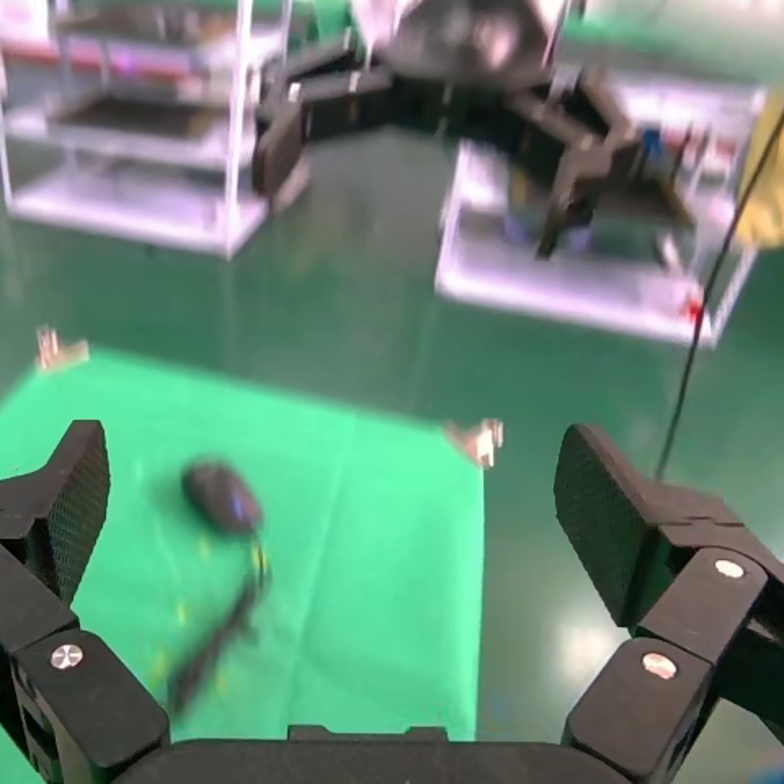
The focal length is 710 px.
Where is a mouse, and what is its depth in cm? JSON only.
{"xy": [221, 489], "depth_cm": 69.0}
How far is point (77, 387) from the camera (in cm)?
82.8
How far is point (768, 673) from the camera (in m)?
0.101
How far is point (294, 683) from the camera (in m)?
0.578
